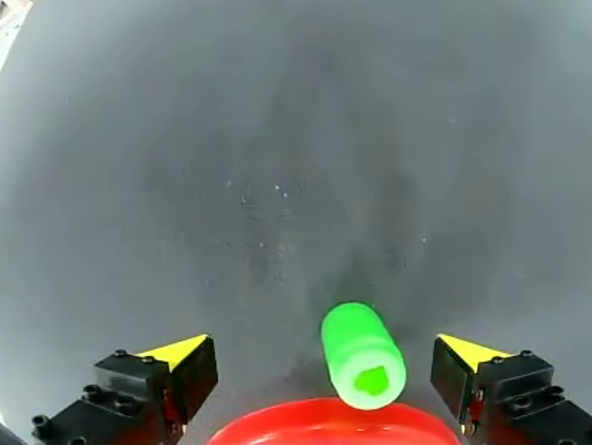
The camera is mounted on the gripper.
Could you estimate how far the green cylinder located at 361,355 is from the camera? Roughly is fine. Spell it out.
three inches
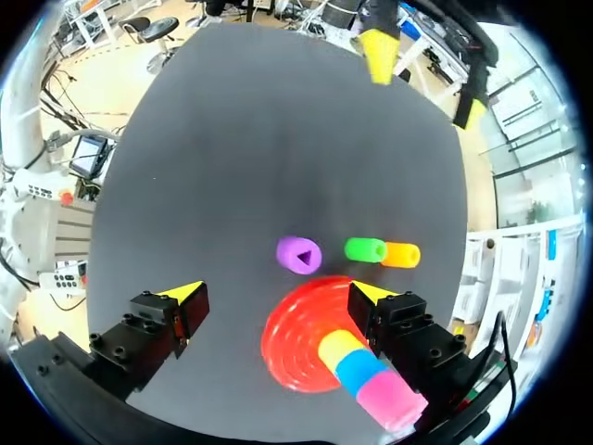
Could you estimate how far the purple cylinder located at 298,255 is from the camera? Roughly is fine. Spell it out.
seven inches
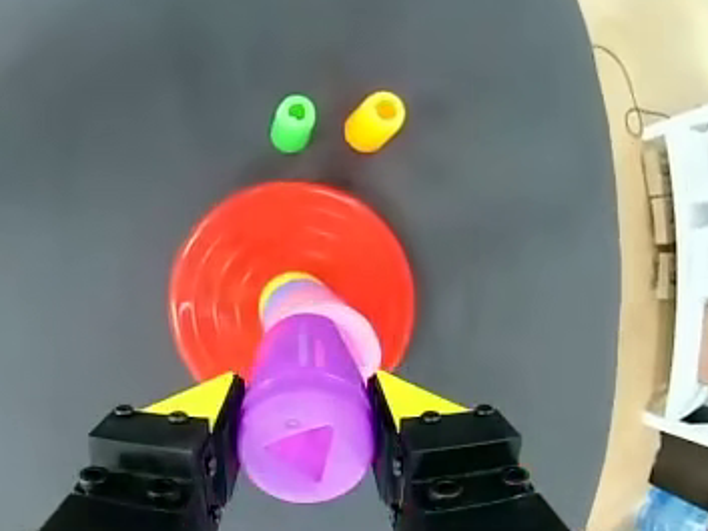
Could you estimate how far the orange cylinder located at 376,119 is from the camera? Roughly is fine. Spell it out.
ten inches
